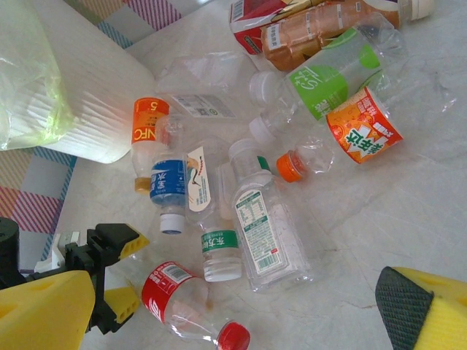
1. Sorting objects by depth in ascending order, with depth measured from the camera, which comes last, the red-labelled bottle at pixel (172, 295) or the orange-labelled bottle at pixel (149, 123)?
The orange-labelled bottle.
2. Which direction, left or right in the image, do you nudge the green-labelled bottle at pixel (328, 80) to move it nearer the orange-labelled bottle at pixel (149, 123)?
Left.
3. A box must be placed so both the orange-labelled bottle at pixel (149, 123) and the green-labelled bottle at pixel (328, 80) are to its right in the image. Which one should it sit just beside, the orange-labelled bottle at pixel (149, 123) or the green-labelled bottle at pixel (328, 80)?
The orange-labelled bottle.
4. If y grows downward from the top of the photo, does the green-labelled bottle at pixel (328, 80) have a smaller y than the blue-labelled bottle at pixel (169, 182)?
Yes.
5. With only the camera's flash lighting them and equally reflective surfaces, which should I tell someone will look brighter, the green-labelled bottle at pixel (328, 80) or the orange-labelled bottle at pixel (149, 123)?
The green-labelled bottle.
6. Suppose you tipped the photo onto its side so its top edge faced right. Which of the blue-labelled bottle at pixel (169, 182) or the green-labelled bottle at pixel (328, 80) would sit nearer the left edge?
The blue-labelled bottle.
